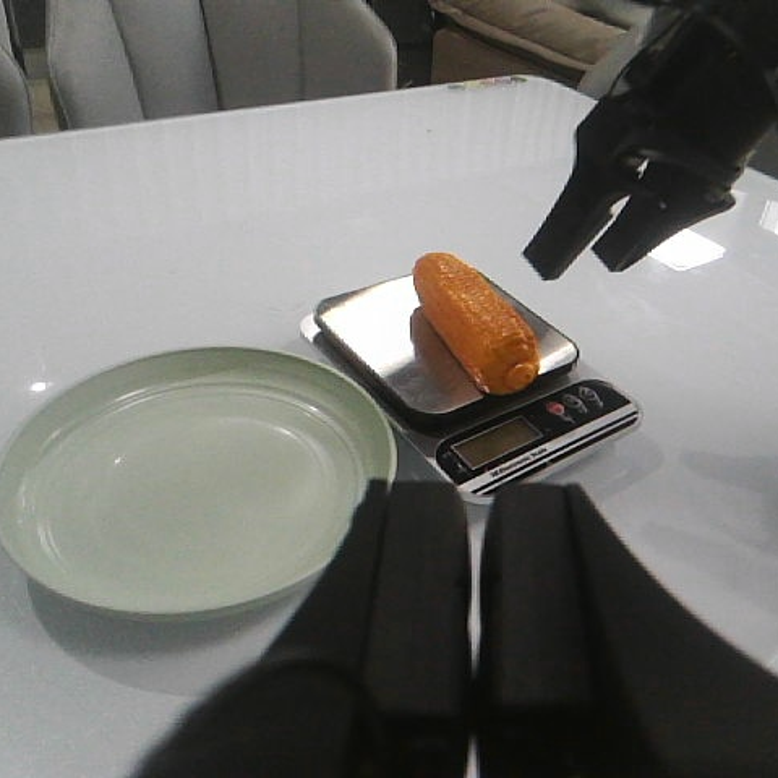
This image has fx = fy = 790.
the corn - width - 4.5 cm
